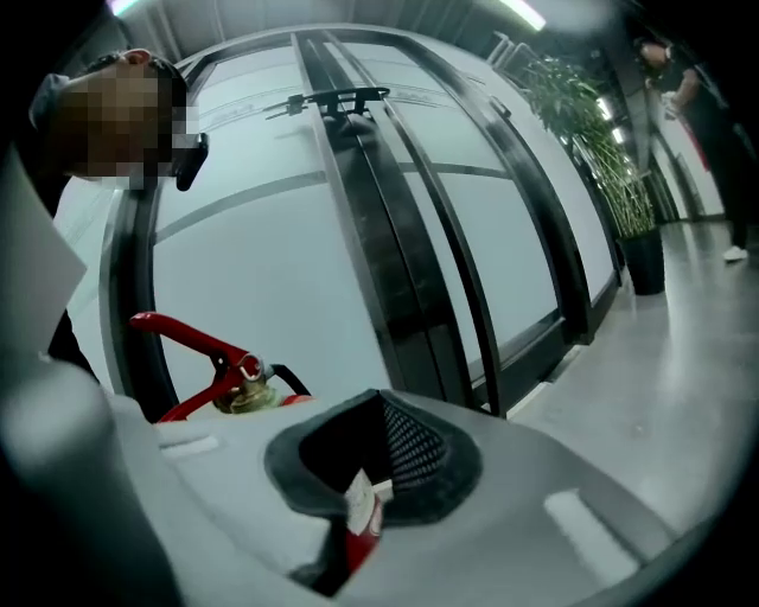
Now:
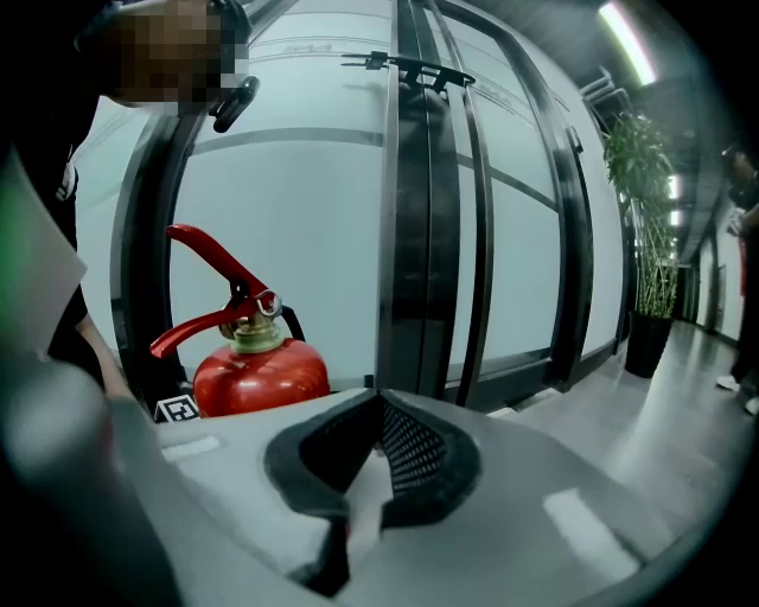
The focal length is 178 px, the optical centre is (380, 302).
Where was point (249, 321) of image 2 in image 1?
[241, 391]
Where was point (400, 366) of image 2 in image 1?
[419, 382]
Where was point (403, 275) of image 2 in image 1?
[393, 294]
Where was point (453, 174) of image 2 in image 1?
[402, 184]
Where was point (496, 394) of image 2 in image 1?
[525, 374]
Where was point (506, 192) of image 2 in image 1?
[457, 180]
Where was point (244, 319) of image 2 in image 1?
[236, 389]
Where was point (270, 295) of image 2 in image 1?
[253, 359]
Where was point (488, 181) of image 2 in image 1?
[435, 178]
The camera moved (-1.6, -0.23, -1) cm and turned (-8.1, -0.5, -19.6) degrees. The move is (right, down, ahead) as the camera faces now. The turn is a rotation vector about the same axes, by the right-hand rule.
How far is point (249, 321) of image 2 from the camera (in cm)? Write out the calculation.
Match in image 1: (241, 391)
Lens distortion: too large to triangulate
Estimated depth ≈ 13.4 cm
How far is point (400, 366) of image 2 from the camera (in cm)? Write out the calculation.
Match in image 1: (419, 382)
Lens distortion: small
Without the rotation = (419, 382) rotated by (8.1, 0.5, 19.6) degrees = (395, 362)
Parallax in x = 395 - 400 = -5 px, too small to triangulate
Estimated depth ≈ 45.9 cm
